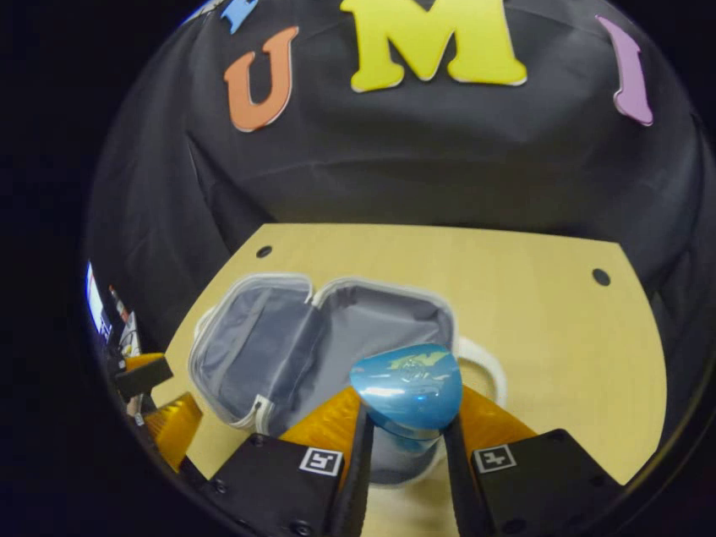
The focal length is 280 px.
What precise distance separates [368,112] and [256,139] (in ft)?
0.969

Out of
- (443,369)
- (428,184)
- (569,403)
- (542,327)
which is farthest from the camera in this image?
(428,184)

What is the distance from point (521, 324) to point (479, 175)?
0.391 m

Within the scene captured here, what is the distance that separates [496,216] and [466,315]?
0.342m

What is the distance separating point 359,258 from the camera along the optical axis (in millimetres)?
622

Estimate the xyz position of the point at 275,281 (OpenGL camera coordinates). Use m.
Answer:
(-0.150, -0.024, -0.486)

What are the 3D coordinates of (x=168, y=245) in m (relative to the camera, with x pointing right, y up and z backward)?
(-0.622, 0.091, -0.743)

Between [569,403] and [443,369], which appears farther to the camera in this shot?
[569,403]

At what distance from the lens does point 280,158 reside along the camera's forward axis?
0.637 m

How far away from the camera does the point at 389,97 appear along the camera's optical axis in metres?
0.495

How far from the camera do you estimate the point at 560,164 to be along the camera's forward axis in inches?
17.82

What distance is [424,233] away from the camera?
0.649m

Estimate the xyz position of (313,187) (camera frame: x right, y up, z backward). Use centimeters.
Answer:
(-11.9, 23.5, -67.9)

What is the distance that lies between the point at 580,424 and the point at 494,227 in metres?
0.562

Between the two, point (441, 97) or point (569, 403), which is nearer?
point (569, 403)

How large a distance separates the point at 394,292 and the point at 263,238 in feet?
1.786

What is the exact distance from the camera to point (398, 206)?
0.687 metres

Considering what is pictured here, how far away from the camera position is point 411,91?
0.471 m

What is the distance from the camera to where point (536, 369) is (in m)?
0.321

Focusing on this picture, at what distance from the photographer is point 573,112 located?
1.149 ft

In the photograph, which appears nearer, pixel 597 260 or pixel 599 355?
pixel 599 355

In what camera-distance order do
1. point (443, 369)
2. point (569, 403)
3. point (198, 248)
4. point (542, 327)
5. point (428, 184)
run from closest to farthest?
point (443, 369)
point (569, 403)
point (542, 327)
point (428, 184)
point (198, 248)

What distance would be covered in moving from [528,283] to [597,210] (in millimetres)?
331
